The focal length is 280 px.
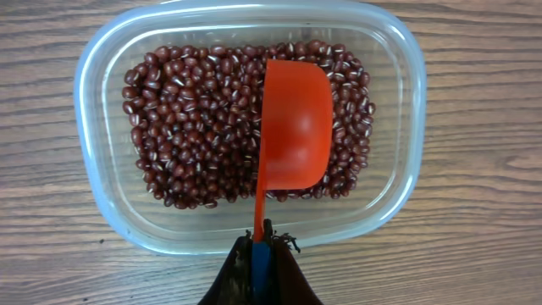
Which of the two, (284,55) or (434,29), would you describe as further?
(434,29)

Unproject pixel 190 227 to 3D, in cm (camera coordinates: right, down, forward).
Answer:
(-5.9, 5.8, 20.7)

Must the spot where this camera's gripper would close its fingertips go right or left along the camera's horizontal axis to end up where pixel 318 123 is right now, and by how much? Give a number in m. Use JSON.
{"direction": "right", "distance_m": 0.020}

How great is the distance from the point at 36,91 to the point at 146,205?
0.331 ft

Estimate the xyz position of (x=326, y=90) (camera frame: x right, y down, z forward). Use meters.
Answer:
(0.024, -0.026, 0.117)

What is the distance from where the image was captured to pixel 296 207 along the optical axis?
0.22m

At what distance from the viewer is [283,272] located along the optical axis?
0.220ft

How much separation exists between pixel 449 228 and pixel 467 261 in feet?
0.14

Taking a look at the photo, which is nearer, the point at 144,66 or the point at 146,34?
the point at 146,34

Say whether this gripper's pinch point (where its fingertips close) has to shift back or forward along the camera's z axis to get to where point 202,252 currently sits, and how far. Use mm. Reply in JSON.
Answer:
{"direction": "forward", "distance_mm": 40}

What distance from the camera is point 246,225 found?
0.21 metres

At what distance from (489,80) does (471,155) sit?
61 millimetres

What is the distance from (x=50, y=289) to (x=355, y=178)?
0.23 metres

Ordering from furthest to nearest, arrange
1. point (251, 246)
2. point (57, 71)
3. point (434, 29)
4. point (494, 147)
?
point (494, 147) → point (434, 29) → point (57, 71) → point (251, 246)

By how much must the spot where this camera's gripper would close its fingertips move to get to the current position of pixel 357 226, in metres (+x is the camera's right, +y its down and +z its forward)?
(0.046, 0.004, 0.048)

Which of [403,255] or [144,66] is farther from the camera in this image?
[403,255]

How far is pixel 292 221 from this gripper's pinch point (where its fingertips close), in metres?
0.13

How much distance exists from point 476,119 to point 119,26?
255mm

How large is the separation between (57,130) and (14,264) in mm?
105

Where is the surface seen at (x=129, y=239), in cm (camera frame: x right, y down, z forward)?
(-6.4, 4.0, 12.5)

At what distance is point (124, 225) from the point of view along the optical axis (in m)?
0.12

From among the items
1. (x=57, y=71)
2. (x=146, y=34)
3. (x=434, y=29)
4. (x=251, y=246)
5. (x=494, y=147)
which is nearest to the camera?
(x=251, y=246)

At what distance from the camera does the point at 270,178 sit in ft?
0.38

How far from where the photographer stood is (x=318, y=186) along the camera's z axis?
0.17 m

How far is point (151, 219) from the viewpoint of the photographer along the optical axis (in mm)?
201

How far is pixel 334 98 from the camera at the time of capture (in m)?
0.16

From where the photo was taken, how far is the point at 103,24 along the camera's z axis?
0.559 feet
